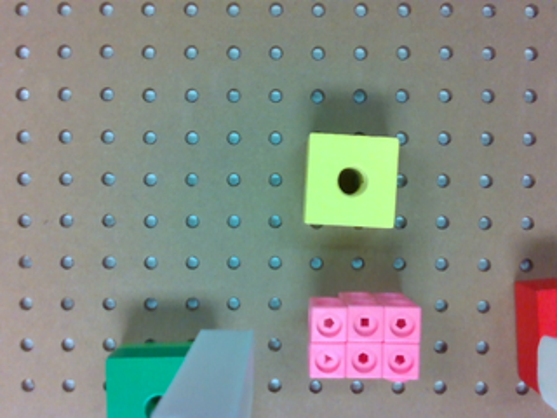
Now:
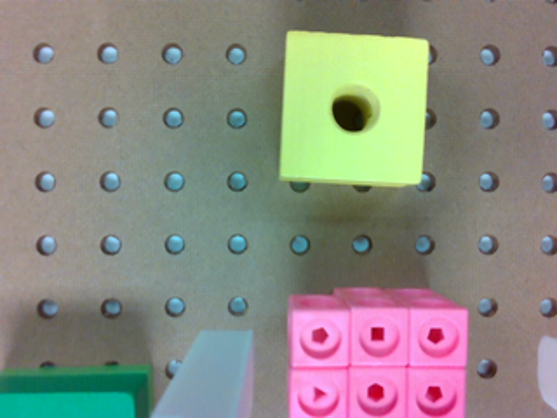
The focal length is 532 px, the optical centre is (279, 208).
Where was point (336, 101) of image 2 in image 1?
[341, 169]
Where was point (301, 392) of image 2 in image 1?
[317, 357]
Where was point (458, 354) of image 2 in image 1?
[415, 335]
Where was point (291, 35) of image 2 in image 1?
[312, 136]
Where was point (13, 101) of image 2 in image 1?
[129, 169]
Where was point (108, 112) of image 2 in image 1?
[191, 175]
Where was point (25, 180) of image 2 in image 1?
[137, 220]
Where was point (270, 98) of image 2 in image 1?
[297, 166]
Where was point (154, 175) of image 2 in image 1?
[220, 217]
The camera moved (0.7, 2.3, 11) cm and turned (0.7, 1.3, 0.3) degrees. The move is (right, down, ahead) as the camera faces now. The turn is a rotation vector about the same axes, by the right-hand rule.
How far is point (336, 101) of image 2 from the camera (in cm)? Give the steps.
Match in image 1: (341, 169)
Lens distortion: small
Without the rotation = (341, 169) rotated by (-0.7, -1.3, -0.3) degrees = (329, 175)
Disparity in y = 175 - 101 = 74 px
Pixels from centre = 175 - 208 = -33 px
Depth = (focal length * move down - pixels from centre * move ahead) / disparity = (532 * 2.3 - (-33) * 11) / 74 = (1223.6 - (-363)) / 74 = 1586.6 / 74 = 21.4 cm
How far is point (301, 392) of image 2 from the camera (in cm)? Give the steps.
Match in image 1: (317, 357)
Lens distortion: small
Without the rotation = (317, 357) rotated by (-0.7, -1.3, -0.3) degrees = (306, 364)
Disparity in y = 364 - 392 = -28 px
Pixels from centre = 364 - 208 = 156 px
Depth = (focal length * move down - pixels from centre * move ahead) / disparity = (532 * 2.3 - 156 * 11) / (-28) = (1223.6 - 1716) / (-28) = -492.4 / (-28) = 17.6 cm
